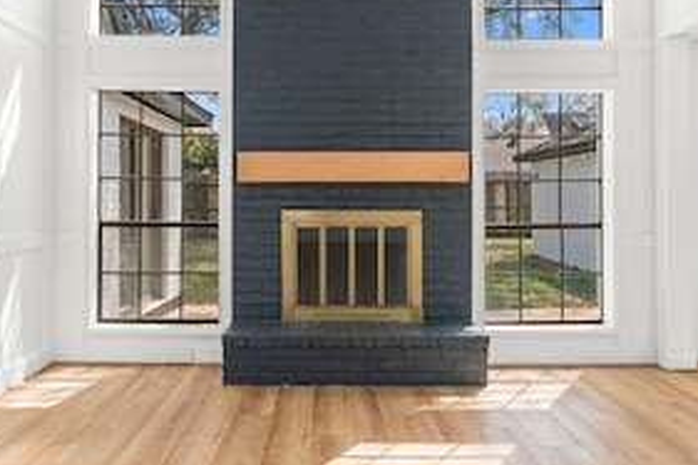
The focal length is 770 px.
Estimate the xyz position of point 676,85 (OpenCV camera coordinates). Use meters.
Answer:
(2.32, -1.05, 5.44)

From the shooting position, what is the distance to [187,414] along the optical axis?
440cm

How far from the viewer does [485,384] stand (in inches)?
201

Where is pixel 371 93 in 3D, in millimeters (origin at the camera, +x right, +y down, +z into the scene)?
(155, -1000, 5456)

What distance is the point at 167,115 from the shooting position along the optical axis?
576 cm

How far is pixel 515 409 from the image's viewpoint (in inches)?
180

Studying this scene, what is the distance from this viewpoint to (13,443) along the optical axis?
151 inches

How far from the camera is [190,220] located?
19.1ft

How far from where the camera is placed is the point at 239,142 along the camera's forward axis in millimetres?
5468

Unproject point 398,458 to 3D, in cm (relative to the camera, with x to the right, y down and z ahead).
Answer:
(23, 104, 367)

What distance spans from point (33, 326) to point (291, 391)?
6.21 ft

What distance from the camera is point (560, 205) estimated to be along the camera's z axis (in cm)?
583

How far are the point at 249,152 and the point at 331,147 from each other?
58cm

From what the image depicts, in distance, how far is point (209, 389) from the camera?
16.3ft

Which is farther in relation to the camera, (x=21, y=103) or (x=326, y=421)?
(x=21, y=103)

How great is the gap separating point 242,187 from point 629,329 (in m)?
2.98

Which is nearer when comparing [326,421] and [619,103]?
[326,421]

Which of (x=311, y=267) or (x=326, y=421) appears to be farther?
(x=311, y=267)

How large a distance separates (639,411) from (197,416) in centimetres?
250

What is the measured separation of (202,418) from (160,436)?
355mm

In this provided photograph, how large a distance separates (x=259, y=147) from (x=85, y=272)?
5.16 feet
